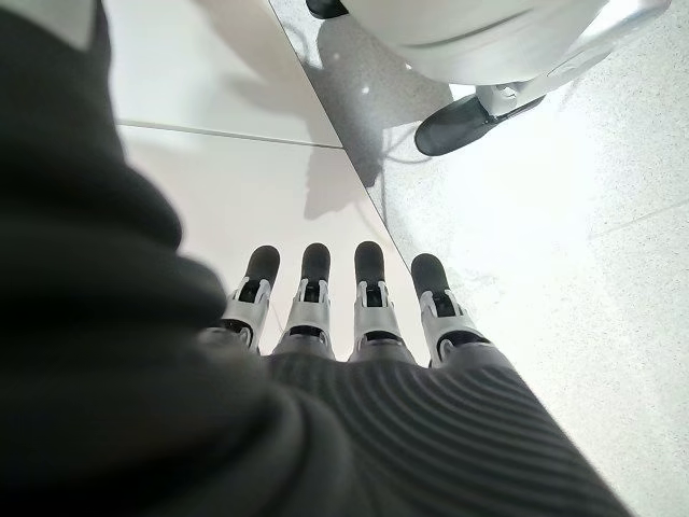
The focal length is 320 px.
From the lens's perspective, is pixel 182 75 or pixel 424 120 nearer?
pixel 182 75

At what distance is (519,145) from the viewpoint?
48.2 cm

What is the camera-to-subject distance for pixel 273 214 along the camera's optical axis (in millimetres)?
260

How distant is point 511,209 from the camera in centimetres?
50.5

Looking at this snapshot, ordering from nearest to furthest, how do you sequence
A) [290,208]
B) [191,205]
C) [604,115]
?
1. [191,205]
2. [290,208]
3. [604,115]

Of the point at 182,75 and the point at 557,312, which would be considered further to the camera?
the point at 557,312

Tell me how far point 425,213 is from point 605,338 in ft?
1.12

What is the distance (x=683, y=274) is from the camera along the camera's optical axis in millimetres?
454

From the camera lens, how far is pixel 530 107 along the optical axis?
0.46 metres

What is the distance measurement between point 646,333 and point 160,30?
725 millimetres

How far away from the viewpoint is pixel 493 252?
1.725 ft

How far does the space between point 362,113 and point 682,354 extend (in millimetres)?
621

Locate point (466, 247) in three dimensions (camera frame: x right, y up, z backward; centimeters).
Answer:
(24.8, 2.3, -53.5)

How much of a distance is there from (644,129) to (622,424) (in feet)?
1.50

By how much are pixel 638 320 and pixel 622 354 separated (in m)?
0.06

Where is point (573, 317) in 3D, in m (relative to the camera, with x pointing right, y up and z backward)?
(0.409, -0.090, -0.513)

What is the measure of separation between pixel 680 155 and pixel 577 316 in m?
0.26

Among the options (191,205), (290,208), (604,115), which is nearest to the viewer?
(191,205)

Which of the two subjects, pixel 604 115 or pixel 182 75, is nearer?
pixel 182 75

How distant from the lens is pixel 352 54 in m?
0.52

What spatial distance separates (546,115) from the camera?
1.513 ft

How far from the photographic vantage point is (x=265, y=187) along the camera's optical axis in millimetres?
265

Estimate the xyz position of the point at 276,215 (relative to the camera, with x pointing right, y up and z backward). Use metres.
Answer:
(-0.034, 0.037, -0.261)
